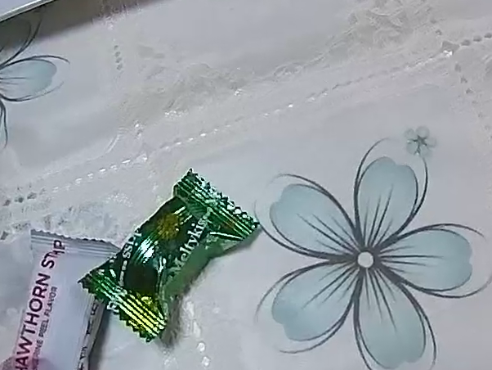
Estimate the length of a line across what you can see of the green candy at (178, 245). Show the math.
Real size ~ 5.6 cm
Opposite edges: (115, 313), (224, 196)
Apparent size = sqrt((224 - 115)**2 + (313 - 196)**2) = 160 px
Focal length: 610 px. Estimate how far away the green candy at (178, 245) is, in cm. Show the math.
Distance = focal length * real size / apparent size = 610 * 5.6 / 160 = 21.4 cm
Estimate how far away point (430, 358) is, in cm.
18.9
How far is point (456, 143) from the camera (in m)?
0.209
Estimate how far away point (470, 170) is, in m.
0.205
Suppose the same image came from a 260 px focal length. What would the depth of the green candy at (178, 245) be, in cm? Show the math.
Distance = focal length * real size / apparent size = 260 * 5.6 / 160 = 9.1 cm
